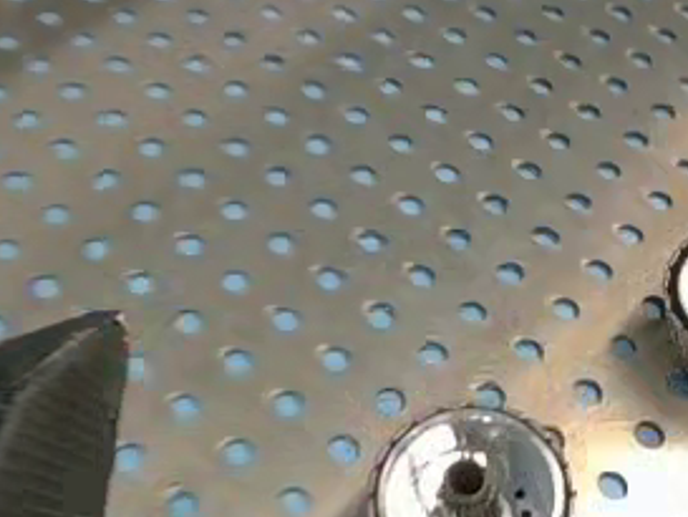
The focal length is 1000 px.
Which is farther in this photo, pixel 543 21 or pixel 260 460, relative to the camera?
pixel 543 21

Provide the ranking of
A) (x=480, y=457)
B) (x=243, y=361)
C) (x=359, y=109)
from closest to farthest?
(x=480, y=457)
(x=243, y=361)
(x=359, y=109)

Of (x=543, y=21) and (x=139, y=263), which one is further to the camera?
(x=543, y=21)

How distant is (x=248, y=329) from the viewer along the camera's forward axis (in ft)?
0.72

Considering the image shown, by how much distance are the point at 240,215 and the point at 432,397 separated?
6.5cm

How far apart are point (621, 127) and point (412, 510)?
0.441 ft

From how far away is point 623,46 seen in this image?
11.24 inches

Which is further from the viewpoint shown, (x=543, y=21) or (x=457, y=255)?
(x=543, y=21)

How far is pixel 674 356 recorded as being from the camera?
22.4 cm

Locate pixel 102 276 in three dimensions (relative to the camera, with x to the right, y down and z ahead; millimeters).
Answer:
(-55, 4, 227)

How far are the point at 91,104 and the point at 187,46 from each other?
33 mm

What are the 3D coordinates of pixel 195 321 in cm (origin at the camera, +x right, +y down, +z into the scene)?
(-3.3, 1.4, 22.1)

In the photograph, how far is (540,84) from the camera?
0.906ft

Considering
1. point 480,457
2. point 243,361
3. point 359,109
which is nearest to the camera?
point 480,457

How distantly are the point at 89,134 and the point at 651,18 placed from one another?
0.17 metres

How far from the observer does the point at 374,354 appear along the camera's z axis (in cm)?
21.9

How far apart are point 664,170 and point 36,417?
211 mm

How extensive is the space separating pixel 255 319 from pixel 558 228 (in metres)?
0.08

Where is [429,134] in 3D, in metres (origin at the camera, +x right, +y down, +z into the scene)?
(0.022, -0.033, 0.259)

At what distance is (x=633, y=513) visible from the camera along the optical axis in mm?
202

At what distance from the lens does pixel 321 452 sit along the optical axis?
0.671 ft

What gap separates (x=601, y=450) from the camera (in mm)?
210

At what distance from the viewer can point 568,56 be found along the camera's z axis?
0.28 m
